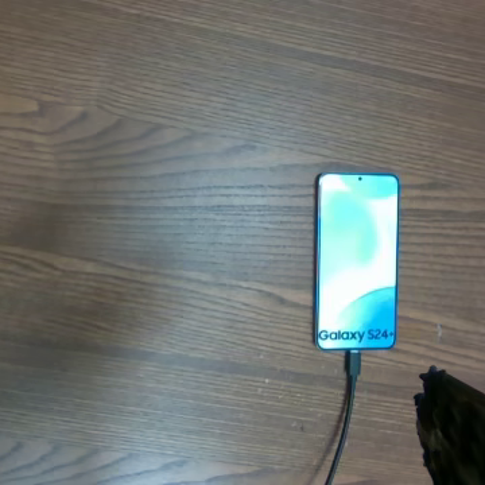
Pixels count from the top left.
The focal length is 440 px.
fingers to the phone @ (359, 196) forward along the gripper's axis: 295 millimeters.
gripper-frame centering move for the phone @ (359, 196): 154 millimeters right / 60 millimeters down.
